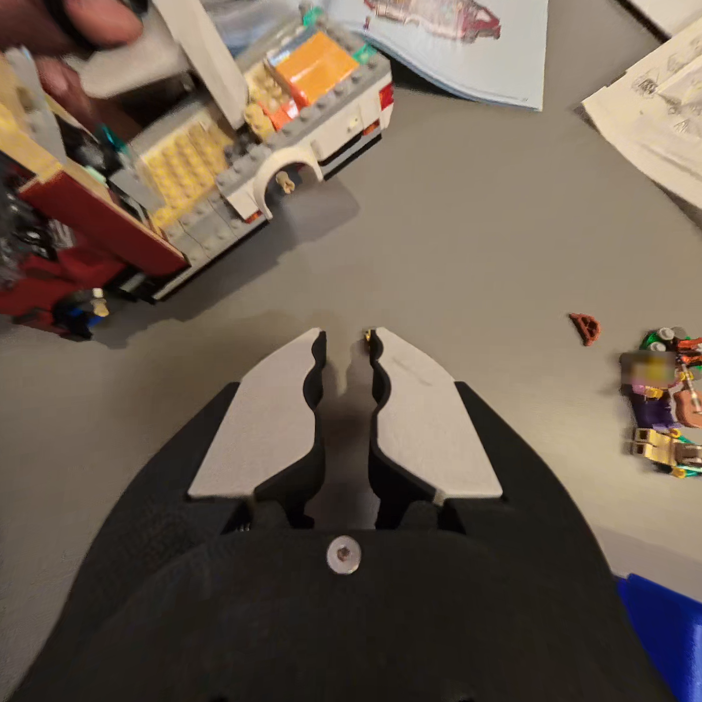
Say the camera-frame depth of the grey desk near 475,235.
19.6 centimeters
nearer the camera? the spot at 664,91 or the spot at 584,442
the spot at 584,442
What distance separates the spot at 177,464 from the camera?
6.9 centimeters
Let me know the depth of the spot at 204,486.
6.4 centimeters
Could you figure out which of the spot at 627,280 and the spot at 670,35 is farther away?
the spot at 670,35
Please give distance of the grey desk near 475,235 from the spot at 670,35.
24.5 centimeters
